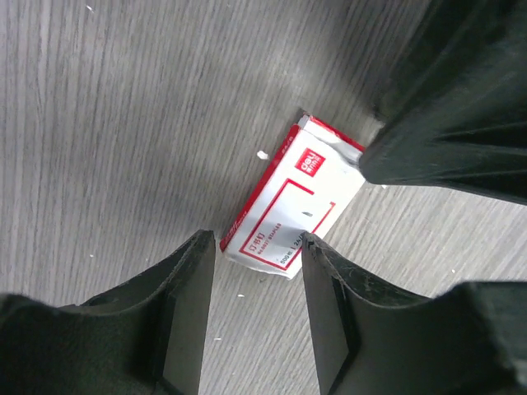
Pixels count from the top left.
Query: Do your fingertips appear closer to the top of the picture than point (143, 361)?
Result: yes
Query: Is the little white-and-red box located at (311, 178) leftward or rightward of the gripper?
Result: right
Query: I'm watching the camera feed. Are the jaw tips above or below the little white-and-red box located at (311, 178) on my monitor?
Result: below
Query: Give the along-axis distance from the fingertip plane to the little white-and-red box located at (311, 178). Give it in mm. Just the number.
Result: 13
